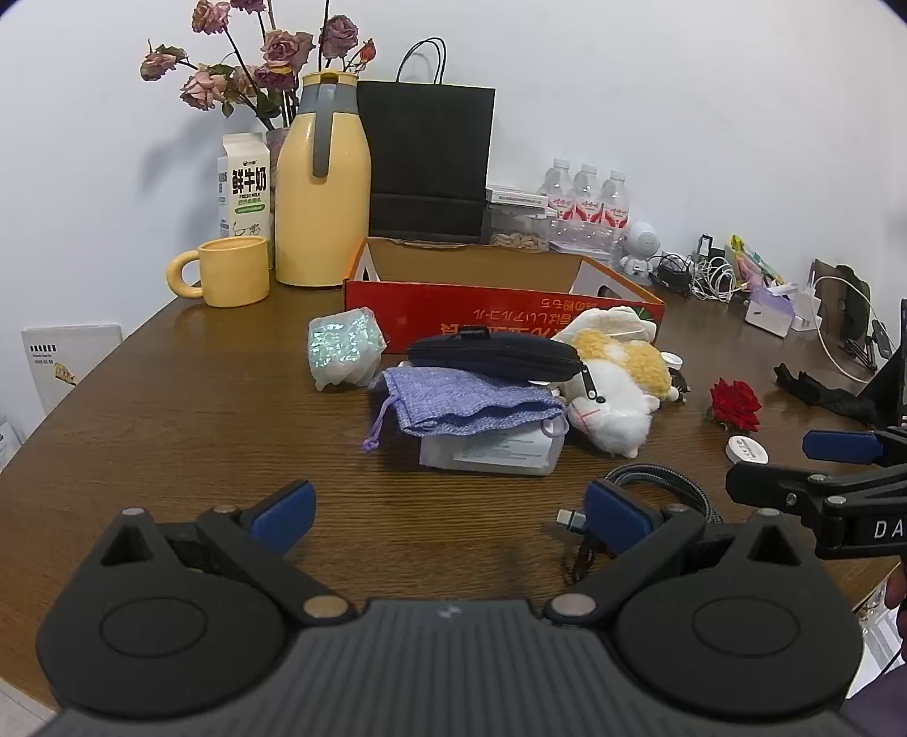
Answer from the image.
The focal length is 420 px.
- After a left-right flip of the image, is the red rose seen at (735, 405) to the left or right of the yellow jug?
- Left
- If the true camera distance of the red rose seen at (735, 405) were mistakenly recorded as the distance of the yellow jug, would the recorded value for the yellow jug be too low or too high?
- Too low
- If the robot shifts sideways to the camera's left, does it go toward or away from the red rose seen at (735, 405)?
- Away from
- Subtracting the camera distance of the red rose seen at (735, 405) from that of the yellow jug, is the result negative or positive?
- Positive
